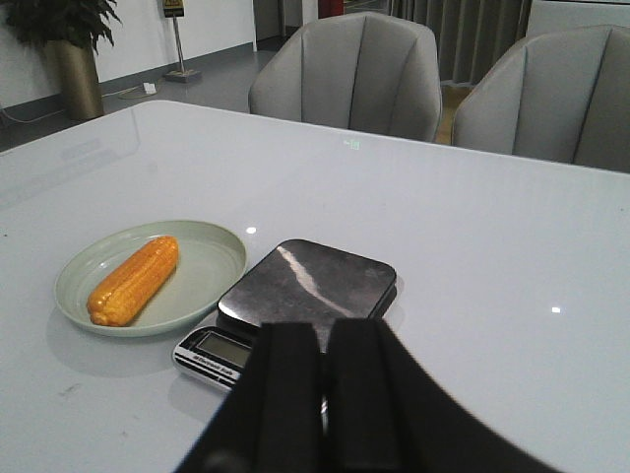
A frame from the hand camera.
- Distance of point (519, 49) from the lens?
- 1.023m or so.
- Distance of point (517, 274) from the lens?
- 0.540m or so.
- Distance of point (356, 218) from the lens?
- 0.656m or so.
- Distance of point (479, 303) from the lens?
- 0.500m or so.
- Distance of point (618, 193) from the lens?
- 0.695m or so.
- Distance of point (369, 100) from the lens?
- 1.191m or so.
